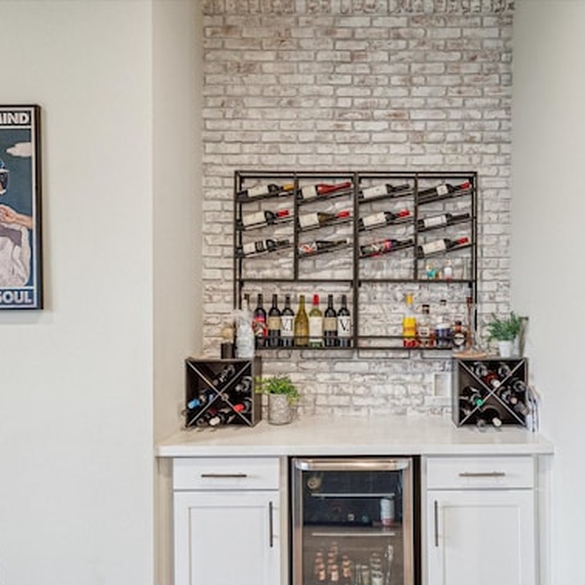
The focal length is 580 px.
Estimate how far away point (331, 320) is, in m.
3.170
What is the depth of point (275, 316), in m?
3.127
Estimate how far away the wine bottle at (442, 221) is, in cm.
315.2
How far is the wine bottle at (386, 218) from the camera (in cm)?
314.6
